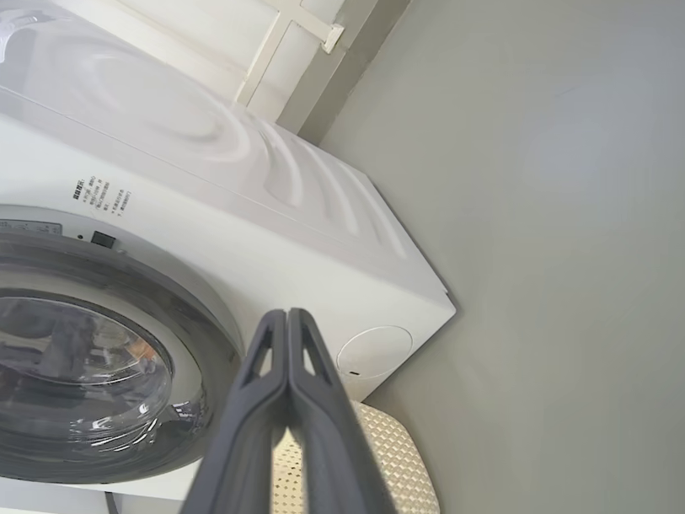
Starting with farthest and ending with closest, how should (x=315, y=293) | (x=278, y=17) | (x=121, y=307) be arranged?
1. (x=278, y=17)
2. (x=315, y=293)
3. (x=121, y=307)

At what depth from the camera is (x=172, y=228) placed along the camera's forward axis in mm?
368

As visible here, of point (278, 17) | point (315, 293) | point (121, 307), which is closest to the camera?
point (121, 307)

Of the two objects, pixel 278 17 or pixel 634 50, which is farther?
pixel 278 17

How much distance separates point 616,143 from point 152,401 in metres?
0.631

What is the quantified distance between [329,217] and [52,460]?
1.708 ft

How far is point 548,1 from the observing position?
1.995 ft

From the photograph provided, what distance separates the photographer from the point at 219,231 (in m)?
0.381

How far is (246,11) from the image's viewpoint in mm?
995

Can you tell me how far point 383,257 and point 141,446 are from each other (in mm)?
429

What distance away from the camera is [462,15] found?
0.774 meters

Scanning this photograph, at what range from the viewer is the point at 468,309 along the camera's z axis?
0.548m

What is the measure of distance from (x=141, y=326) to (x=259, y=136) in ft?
1.137

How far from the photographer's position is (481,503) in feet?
1.470

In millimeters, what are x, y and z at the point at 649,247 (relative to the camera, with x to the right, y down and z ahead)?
(268, -9, 402)

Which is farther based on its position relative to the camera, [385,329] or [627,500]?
[385,329]

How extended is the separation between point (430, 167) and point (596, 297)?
351mm

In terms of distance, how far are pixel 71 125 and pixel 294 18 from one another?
83.6 centimetres

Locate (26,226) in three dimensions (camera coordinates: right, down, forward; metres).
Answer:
(-0.284, -0.028, 0.329)

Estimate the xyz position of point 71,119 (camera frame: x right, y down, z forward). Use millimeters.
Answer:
(-241, -124, 331)

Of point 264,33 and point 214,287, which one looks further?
point 264,33

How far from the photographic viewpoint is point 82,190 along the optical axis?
0.324 m

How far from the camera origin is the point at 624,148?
17.84 inches
